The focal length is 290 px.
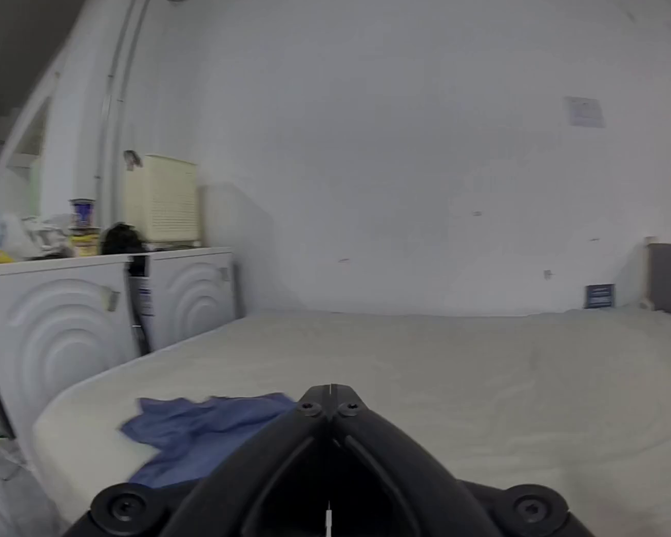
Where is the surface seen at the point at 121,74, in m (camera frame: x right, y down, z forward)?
(-1.523, -1.386, 1.403)

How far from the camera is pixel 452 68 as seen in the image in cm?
115.1

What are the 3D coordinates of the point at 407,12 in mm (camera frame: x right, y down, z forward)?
(412, -1405, 1167)

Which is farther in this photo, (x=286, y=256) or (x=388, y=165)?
(x=286, y=256)

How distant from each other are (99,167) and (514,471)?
7.515ft

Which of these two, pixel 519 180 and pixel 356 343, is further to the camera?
pixel 519 180

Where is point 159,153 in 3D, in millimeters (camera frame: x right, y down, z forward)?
(-1302, -850, 1799)

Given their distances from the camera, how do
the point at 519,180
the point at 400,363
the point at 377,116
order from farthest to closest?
the point at 377,116 → the point at 519,180 → the point at 400,363

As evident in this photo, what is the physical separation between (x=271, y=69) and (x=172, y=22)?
1.454 meters

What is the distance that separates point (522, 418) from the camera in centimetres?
44.1

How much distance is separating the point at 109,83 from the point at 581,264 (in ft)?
9.807

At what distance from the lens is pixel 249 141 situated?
1543 millimetres

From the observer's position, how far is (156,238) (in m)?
1.264

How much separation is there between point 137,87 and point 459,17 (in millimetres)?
2187

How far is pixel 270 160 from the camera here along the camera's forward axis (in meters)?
1.511

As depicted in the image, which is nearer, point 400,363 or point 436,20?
point 400,363

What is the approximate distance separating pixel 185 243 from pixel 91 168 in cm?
88.0

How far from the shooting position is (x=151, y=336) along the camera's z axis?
996 mm

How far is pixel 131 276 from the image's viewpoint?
0.980 metres

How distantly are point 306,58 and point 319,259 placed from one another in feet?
3.789

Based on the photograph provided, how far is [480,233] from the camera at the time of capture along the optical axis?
1.212 m

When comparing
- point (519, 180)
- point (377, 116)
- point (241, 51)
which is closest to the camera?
point (519, 180)

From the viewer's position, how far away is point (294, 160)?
1.464m
